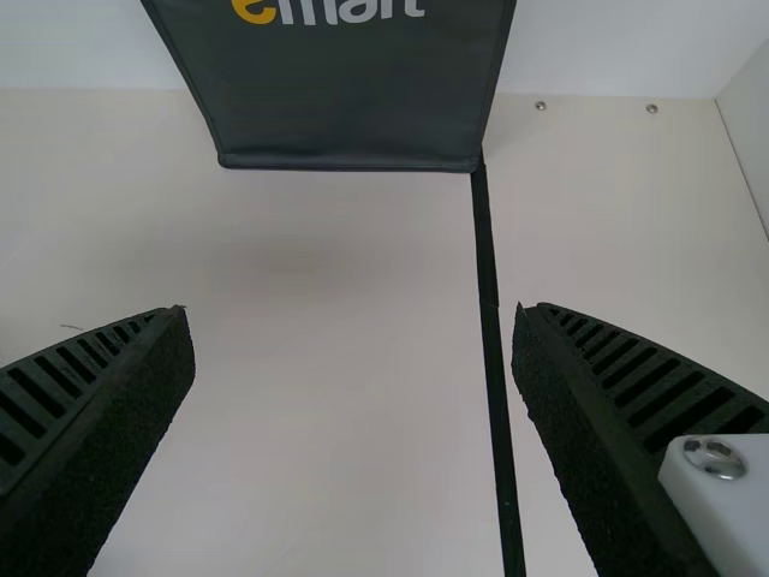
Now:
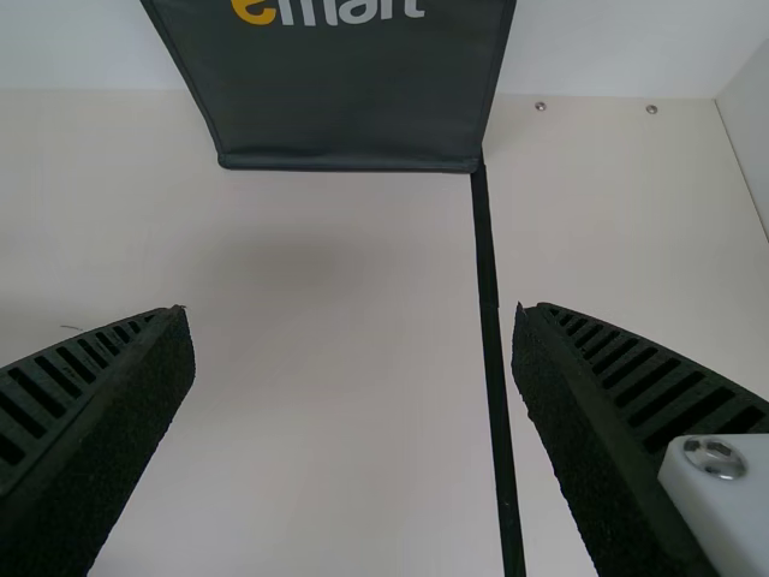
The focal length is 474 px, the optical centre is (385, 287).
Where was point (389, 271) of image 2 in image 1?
[389, 270]
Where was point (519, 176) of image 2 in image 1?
[519, 175]
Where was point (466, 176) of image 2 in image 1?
[466, 175]
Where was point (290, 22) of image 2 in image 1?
[289, 21]
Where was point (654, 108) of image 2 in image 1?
[654, 108]
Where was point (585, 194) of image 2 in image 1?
[585, 193]
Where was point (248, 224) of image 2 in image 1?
[248, 223]
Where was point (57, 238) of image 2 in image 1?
[57, 238]
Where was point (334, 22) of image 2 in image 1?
[334, 21]
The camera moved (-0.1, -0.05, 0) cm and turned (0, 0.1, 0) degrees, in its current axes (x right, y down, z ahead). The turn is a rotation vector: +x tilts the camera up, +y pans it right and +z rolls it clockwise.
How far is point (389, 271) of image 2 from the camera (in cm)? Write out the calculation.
Same point in image 1: (389, 270)
Lens distortion: small
Corrected for the turn = (389, 270) rotated by (0, -0.1, 0) degrees = (388, 270)
Disparity in x = 388 - 389 = -1 px, too small to triangulate
Depth: about 48.2 cm
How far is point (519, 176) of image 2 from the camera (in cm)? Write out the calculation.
Same point in image 1: (519, 175)
Lens distortion: small
Corrected for the turn = (519, 175) rotated by (0, -0.1, 0) degrees = (518, 175)
Disparity in x = 518 - 519 = -1 px, too small to triangulate
Depth: about 53.5 cm
